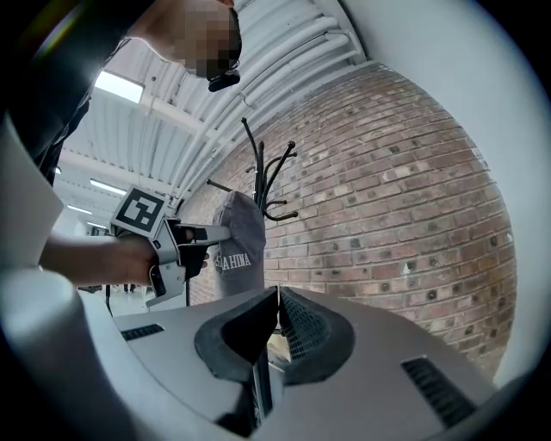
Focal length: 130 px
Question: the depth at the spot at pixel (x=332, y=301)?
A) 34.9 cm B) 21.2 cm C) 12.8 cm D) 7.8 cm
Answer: D)

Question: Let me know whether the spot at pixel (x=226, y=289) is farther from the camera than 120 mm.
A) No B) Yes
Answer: B)

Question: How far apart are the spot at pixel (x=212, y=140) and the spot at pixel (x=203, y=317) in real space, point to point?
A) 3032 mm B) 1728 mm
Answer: B)

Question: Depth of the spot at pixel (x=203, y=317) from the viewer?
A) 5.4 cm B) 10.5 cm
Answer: A)

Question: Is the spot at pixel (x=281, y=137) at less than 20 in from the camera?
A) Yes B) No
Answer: B)

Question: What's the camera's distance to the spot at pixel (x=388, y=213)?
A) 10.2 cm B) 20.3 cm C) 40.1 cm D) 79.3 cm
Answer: C)

